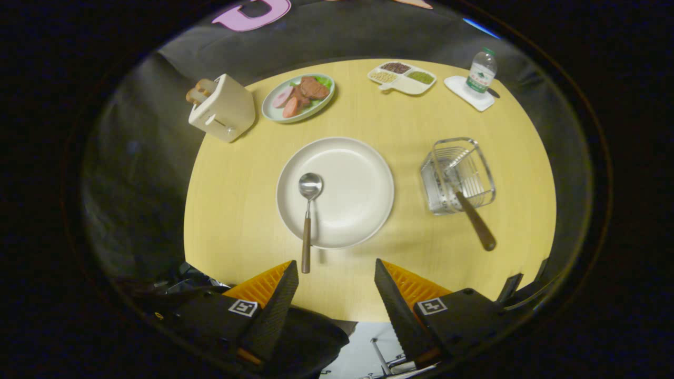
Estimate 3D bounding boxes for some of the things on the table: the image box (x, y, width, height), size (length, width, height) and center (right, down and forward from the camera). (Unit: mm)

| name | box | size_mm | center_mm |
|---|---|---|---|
| white round plate | [276, 137, 118, 113] | [223, 205, 19] | [-9, 0, 298] |

